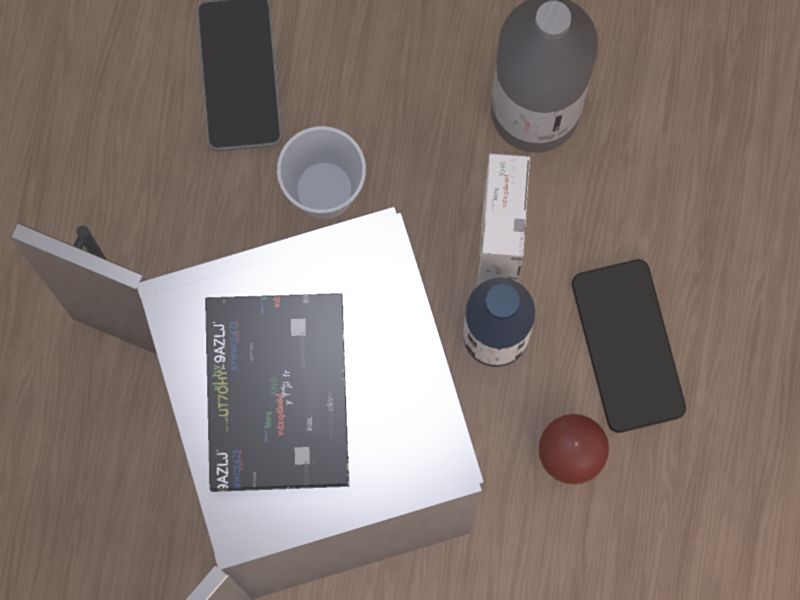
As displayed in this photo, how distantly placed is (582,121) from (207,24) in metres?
0.380

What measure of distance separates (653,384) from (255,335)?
53.8 centimetres

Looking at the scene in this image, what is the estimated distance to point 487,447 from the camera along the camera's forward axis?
7.926 ft

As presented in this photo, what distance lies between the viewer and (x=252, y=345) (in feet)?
6.621

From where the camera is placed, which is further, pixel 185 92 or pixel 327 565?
pixel 185 92

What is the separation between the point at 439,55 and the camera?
248.5 cm

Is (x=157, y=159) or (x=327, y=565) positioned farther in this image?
(x=157, y=159)

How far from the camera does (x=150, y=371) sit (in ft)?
7.973

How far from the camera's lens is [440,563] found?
7.862 feet

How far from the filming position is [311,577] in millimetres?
2348

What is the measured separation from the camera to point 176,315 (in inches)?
80.45

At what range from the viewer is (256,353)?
79.41 inches

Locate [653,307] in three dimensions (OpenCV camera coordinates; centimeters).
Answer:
(24.4, 0.7, 243.1)

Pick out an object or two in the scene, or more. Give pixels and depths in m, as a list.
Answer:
- box (503, 217): 2.269 m

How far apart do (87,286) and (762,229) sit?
690mm

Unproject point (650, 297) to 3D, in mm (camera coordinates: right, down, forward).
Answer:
(241, -2, 2433)

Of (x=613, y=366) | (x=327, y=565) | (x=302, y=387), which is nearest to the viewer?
(x=302, y=387)

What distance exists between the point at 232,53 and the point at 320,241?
0.477m
